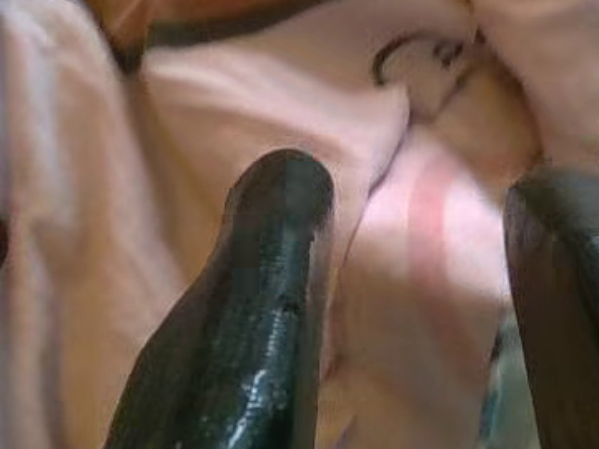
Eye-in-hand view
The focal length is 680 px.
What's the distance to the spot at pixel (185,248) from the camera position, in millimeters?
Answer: About 227 mm.
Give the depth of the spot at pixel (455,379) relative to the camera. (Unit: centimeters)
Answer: Somewhere near 20.0 cm.
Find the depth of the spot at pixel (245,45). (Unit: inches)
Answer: Its depth is about 9.4 in.
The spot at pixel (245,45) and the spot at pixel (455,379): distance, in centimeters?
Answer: I'd say 13.3 cm.
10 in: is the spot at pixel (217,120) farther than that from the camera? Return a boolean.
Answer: False
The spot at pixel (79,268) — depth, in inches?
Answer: It's about 8.8 in away.
